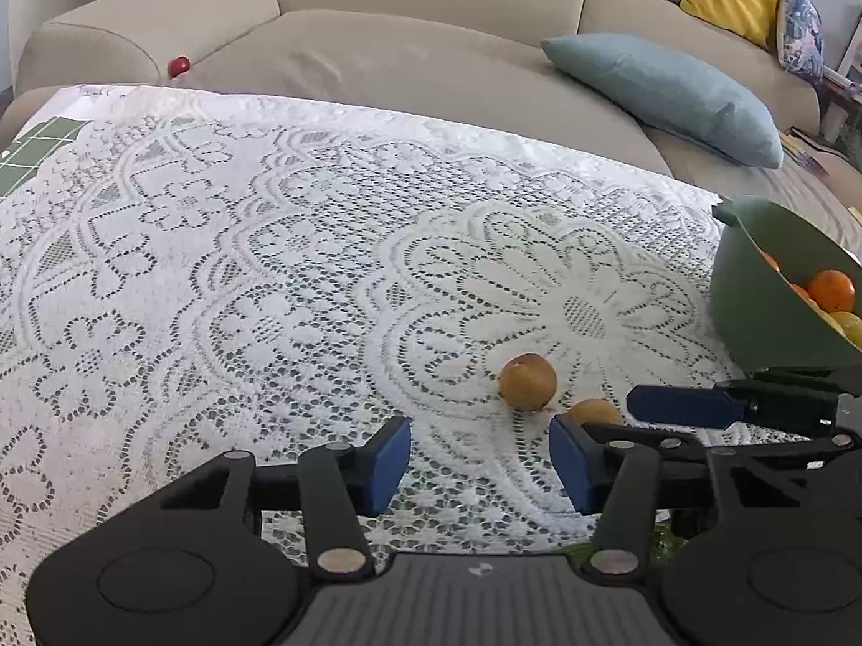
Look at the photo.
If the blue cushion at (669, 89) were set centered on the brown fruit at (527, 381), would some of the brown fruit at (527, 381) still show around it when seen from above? no
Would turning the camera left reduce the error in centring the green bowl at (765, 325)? no
